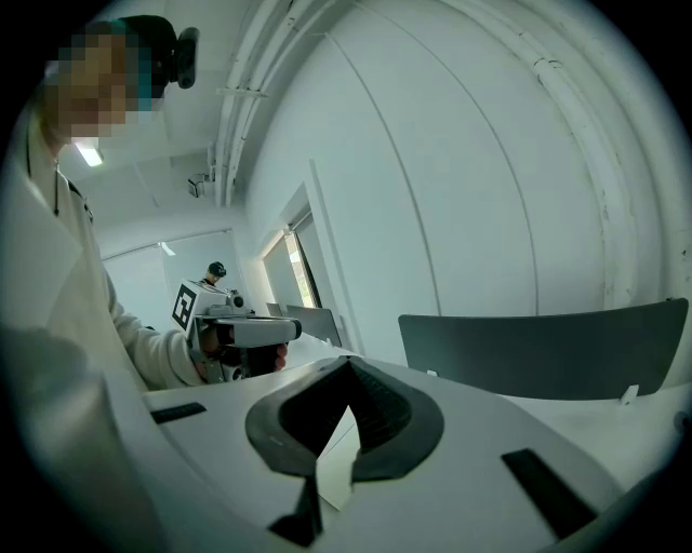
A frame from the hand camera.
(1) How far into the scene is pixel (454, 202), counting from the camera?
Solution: Depth: 412 millimetres.
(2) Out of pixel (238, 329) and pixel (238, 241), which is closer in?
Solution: pixel (238, 329)
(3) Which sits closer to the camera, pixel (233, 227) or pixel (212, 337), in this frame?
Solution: Pixel (212, 337), by the look of it.
